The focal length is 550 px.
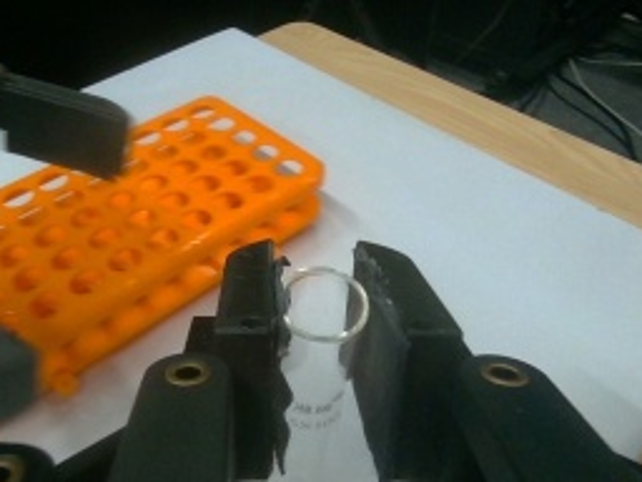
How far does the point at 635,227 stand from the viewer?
0.368 m

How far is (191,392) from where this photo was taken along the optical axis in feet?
0.212

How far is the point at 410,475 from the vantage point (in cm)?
8.2

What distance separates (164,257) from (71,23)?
94.7cm

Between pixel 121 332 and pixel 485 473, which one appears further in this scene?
pixel 121 332

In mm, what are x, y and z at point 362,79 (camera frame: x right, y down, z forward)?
(38, -154, 534)

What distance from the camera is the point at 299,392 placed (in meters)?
0.090

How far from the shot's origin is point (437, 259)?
0.344 metres

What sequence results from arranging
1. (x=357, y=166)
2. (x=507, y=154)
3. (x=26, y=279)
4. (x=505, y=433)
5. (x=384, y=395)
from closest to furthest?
(x=505, y=433) → (x=384, y=395) → (x=26, y=279) → (x=357, y=166) → (x=507, y=154)

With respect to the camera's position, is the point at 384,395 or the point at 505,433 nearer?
the point at 505,433

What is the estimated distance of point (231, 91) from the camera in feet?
1.589

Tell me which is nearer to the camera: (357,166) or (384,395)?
(384,395)

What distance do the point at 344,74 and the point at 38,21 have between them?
72.6cm

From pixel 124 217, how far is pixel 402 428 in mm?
251

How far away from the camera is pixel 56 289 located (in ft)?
0.839

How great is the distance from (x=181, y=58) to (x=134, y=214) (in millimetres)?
282

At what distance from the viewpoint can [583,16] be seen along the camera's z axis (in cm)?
173.1

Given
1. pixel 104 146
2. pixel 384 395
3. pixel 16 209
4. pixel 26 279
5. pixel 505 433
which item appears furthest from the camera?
pixel 16 209

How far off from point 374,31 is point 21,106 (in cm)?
152.1

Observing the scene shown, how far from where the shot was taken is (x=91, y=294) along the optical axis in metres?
0.254

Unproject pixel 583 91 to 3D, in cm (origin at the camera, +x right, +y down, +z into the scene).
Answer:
(75.4, -43.2, 169.0)

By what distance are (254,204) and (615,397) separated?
0.679ft

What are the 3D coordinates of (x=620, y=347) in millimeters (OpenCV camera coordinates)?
(156, 56, 301)
